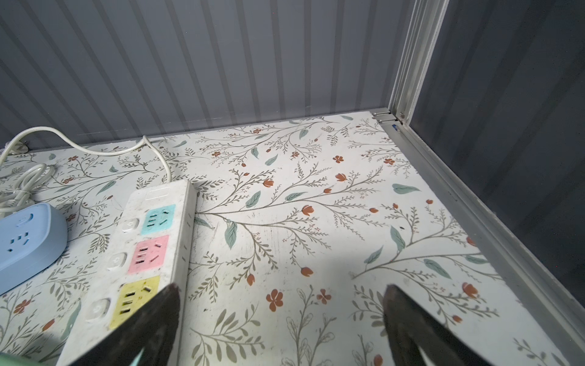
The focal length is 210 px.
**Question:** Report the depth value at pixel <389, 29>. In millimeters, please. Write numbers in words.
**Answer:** three hundred seventy-four millimetres

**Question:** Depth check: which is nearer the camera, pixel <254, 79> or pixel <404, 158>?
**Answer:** pixel <404, 158>

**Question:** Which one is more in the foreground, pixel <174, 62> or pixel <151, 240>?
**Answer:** pixel <151, 240>

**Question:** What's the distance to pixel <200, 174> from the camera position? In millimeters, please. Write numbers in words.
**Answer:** three hundred thirty-six millimetres

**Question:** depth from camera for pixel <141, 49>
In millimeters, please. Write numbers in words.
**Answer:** three hundred seventy-five millimetres

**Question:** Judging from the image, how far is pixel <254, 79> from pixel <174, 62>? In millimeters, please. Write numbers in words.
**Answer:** one hundred fifty-three millimetres

